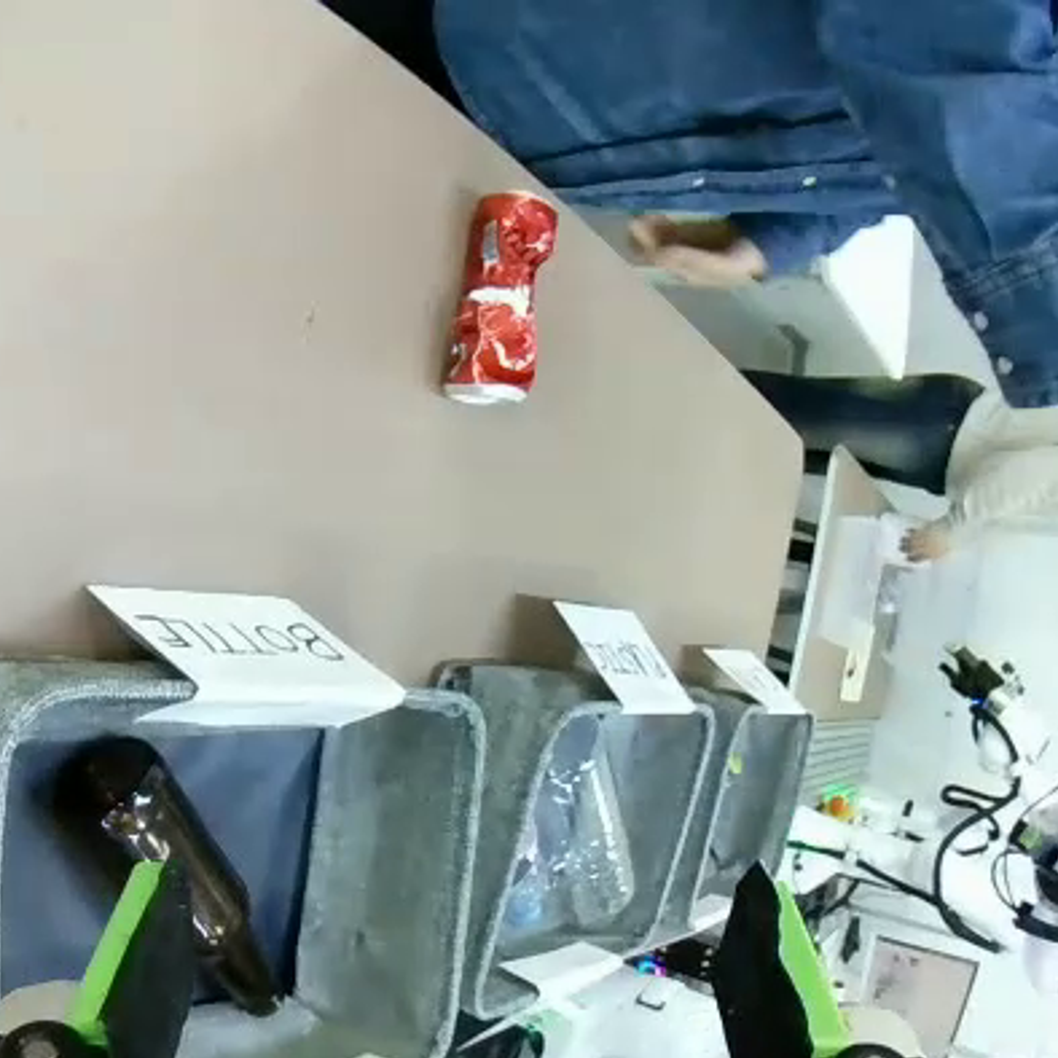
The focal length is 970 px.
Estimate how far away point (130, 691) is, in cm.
35.5
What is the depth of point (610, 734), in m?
0.831
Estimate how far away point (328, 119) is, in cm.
47.0
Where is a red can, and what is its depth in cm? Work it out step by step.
Position in the image: (498, 294)
Opposite edges: (461, 292), (536, 303)
Size in pixels = sqrt((536 - 461)^2 + (303 - 292)^2) = 76 px
Physical size: about 4.6 cm
Depth = focal length * physical size / size in pixels = 970 * 4.6 / 76 = 58.7 cm
